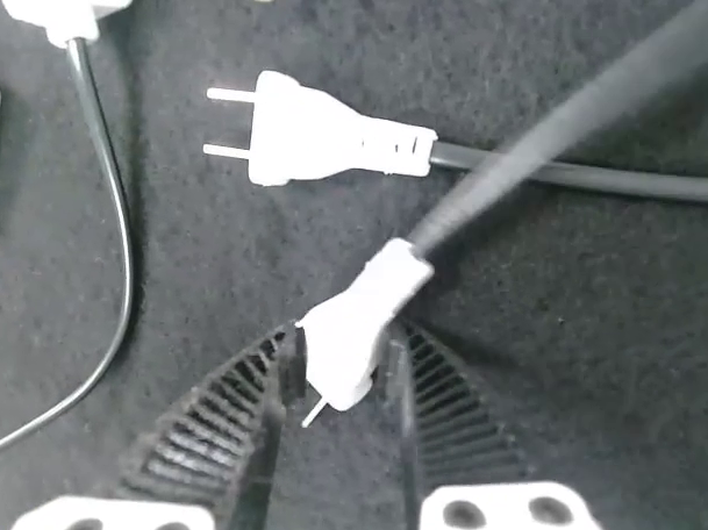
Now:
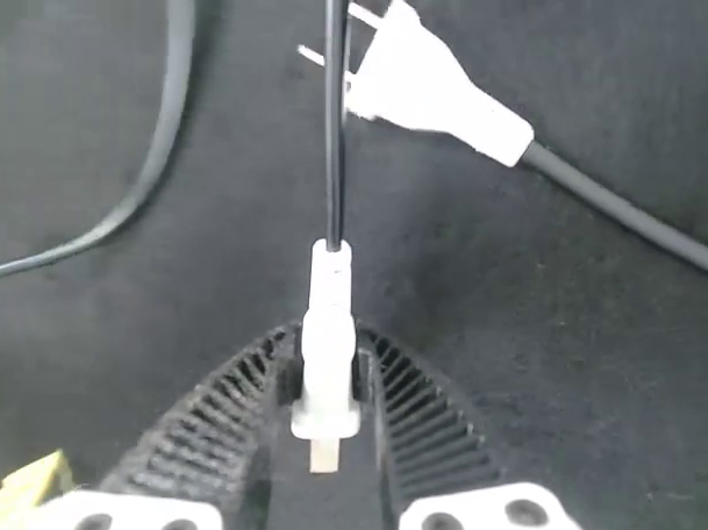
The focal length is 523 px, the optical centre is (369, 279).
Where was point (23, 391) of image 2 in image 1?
hidden
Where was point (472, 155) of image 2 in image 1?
[388, 178]
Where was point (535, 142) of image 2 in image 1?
[443, 140]
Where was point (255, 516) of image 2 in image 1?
on the gripper
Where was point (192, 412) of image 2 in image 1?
on the gripper
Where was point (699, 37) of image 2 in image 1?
out of view
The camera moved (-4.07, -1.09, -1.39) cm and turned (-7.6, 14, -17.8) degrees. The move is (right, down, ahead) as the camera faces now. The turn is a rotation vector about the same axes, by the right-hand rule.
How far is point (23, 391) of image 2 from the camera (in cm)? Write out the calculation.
Match in image 1: hidden, so can't triangulate
Depth by eye ~ 17.6 cm
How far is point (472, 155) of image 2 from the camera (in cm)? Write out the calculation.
Match in image 1: (388, 178)
Lens distortion: small
With the camera's turn undone = (388, 178) rotated by (7.6, -14, 17.8) degrees = (302, 94)
Parallax in x = 302 - 472 = -170 px
Pixels from centre = 302 - 369 = -67 px
Depth = (focal length * move right - pixels from centre * move ahead) / parallax = (523 * (-4.07) - (-67) * (-1.39)) / (-170) = (-2128.61 - 93.13) / (-170) = -2221.74 / (-170) = 13.1 cm
